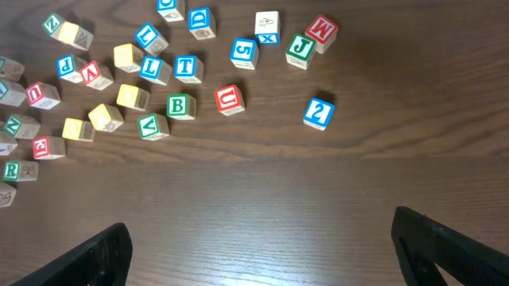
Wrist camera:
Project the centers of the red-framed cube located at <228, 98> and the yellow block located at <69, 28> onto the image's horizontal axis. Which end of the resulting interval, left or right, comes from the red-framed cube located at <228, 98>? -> Right.
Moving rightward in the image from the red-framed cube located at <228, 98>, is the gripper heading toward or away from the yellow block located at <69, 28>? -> Away from.
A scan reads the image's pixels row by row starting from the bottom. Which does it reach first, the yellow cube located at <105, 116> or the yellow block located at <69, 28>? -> The yellow cube.
